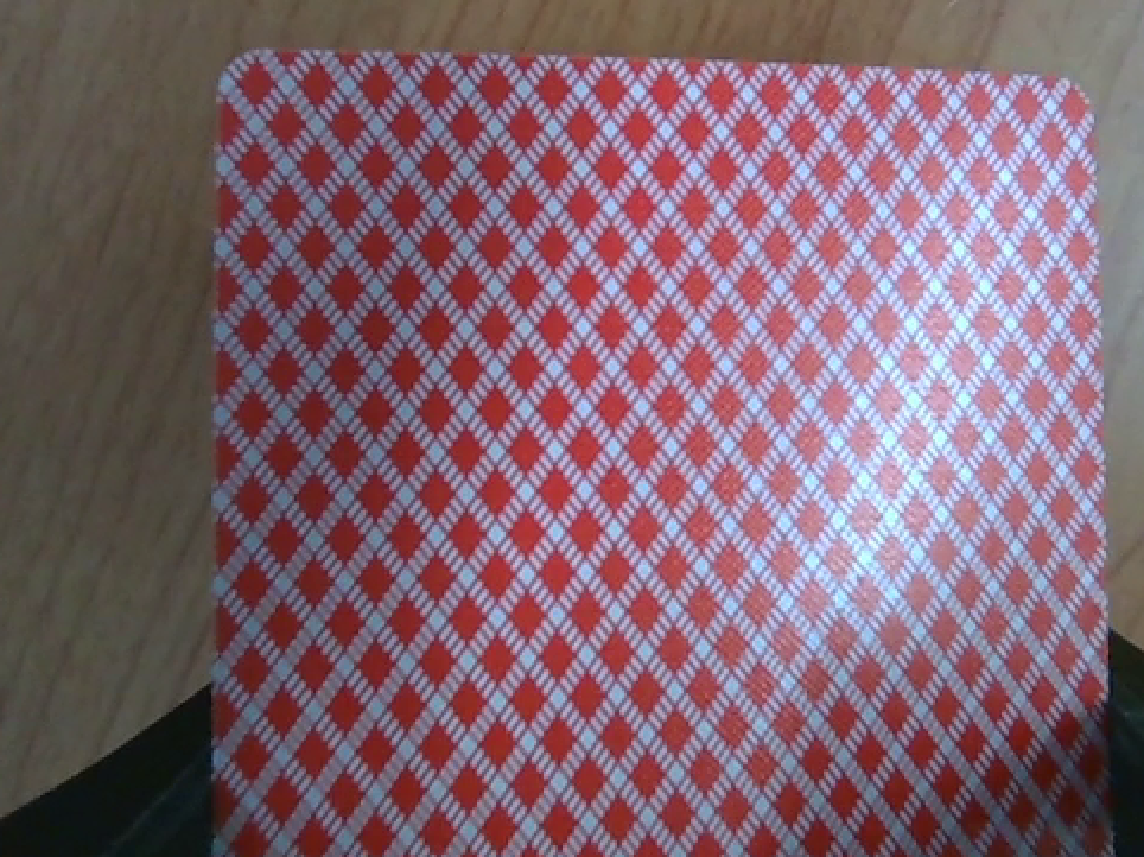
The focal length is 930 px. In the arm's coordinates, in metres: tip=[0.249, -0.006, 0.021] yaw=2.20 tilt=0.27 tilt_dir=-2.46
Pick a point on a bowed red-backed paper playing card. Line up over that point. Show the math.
Bowed red-backed paper playing card: pixel (661, 478)
Where the gripper would land: (703, 652)
Error right in the picture ≈ -0.003 m
Error up in the picture ≈ 0.027 m
Picture right, in the arm's axes = (cos(yaw), sin(yaw)) = (cos(2.20), sin(2.20)) = (-0.589, 0.808)
Picture up, in the arm's axes = (-sin(yaw), cos(yaw)) = (-0.808, -0.589)
Move = error right * picture right + error up * picture up = -0.003 * (-0.589, 0.808) + 0.027 * (-0.808, -0.589) = (-0.020, -0.018) m
New position = tip + move = (0.249, -0.006) + (-0.020, -0.018) = (0.229, -0.024) m
Distance to move = sqrt((-0.020)^2 + (-0.018)^2) = 0.027 m
Already lined up (within 0.02 m)? 0.027 >= 0.02, so no
